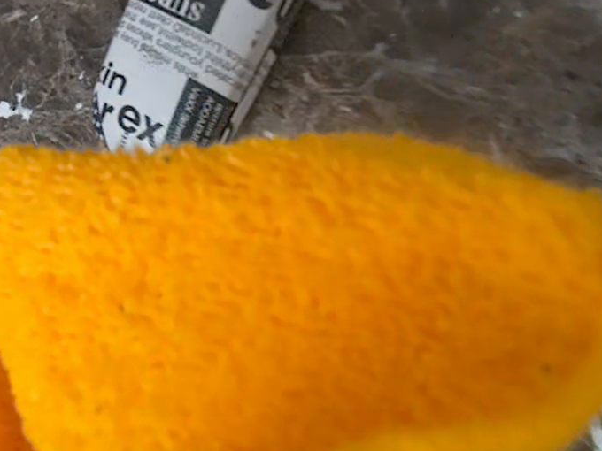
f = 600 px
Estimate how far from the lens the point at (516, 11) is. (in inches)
9.9
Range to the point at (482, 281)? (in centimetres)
7.4
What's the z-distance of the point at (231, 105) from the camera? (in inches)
9.2
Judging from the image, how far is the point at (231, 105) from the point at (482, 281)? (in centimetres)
17.5
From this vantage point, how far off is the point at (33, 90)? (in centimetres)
27.0
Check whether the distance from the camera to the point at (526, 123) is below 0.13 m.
No.
